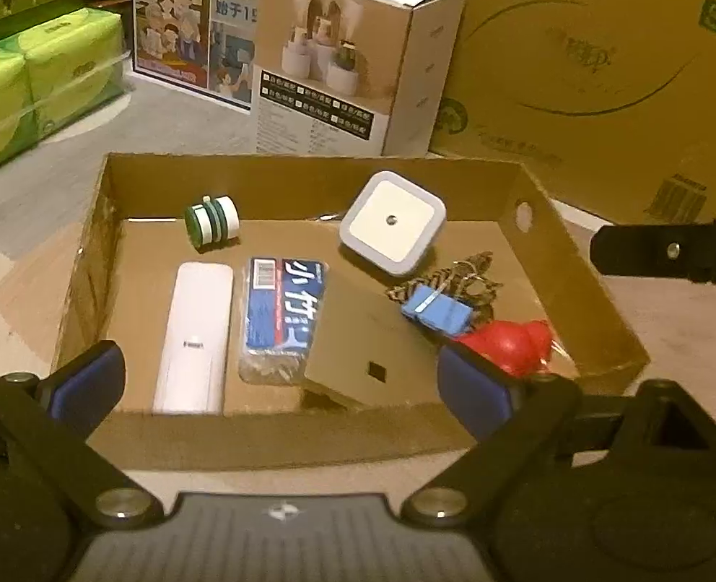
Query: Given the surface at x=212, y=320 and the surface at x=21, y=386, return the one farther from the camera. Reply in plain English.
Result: Ranking the surface at x=212, y=320 and the surface at x=21, y=386 by depth, the farther comes out as the surface at x=212, y=320.
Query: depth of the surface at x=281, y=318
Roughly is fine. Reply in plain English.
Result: By my estimate, the surface at x=281, y=318 is 12 inches from the camera.
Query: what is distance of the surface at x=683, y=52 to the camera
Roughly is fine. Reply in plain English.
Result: From the viewpoint of this photo, the surface at x=683, y=52 is 15 inches away.
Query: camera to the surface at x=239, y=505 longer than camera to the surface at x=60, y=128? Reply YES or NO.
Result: NO.
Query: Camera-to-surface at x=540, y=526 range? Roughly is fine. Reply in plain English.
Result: Along the camera's viewing axis, the surface at x=540, y=526 is 2 inches out.
